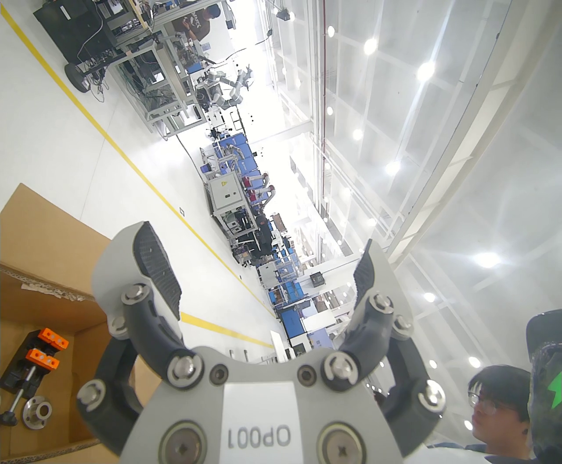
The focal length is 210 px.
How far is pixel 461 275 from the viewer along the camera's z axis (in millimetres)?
4157

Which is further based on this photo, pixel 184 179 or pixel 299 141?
pixel 299 141

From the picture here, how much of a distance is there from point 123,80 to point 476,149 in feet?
17.261

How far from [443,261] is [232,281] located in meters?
4.677

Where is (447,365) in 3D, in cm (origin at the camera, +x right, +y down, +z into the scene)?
(495.3, 377.2, 535.4)

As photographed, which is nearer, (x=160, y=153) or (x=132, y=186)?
(x=132, y=186)

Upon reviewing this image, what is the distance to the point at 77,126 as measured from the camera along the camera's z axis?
62.69 inches

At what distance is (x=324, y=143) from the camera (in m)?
6.951

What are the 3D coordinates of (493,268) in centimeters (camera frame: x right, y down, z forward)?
(403.0, 71.4, 346.4)

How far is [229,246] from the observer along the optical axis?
5.381 metres

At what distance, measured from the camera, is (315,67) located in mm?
5778

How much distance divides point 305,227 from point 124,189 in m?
7.099

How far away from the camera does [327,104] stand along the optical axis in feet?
20.462

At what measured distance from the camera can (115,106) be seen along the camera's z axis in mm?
2321

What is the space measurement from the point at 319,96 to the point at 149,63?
4.793 m

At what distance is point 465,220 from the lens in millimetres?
3705

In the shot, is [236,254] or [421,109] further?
[236,254]

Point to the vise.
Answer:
(33, 358)
